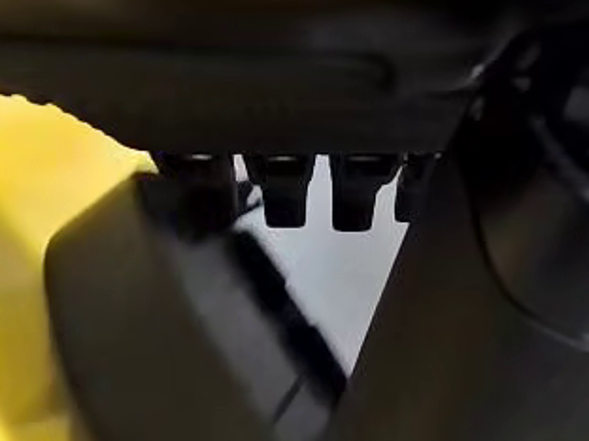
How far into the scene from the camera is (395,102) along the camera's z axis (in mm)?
61

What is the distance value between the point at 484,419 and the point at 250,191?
8.8cm

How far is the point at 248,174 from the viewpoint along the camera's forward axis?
0.12 meters

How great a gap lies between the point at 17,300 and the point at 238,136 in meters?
0.09

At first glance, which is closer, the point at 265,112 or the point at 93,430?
the point at 265,112

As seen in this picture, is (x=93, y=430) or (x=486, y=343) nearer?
(x=486, y=343)

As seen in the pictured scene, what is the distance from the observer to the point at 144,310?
12.2 cm

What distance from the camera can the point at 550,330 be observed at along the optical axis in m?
0.05

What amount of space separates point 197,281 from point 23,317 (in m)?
0.05

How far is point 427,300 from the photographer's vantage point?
0.06m

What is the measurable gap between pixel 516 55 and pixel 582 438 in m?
0.04

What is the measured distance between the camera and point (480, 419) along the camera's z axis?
0.06 m

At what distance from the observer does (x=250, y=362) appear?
11.4cm

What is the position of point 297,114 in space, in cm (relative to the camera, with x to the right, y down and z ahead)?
(0.0, -1.2, 6.5)

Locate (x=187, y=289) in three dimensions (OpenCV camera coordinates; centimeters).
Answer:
(-2.2, 1.4, 11.8)

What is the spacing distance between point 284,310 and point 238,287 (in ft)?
0.04

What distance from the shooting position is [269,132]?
0.235 feet

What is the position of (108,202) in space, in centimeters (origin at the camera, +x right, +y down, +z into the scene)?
(-4.2, -0.4, 13.4)

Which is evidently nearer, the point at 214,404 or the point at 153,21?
the point at 153,21

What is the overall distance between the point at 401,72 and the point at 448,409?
3.8 cm

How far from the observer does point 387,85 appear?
0.06 meters
